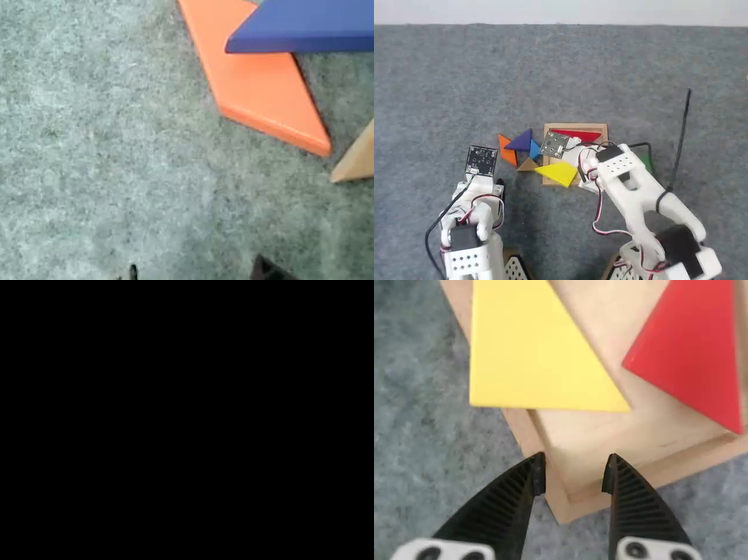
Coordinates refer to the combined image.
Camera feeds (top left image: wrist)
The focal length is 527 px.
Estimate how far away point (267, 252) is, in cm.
14.1
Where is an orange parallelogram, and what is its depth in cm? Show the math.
Location: (251, 86)
Edge pixels: (209, 84), (283, 52)
Apparent size = √((283 − 209)² + (84 − 52)²) = 81 px
Actual size ≈ 2.3 cm
Depth = focal length × actual size / apparent size = 527 × 2.3 / 81 = 15.0 cm
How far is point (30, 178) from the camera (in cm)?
15.3
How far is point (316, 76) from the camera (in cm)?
14.9
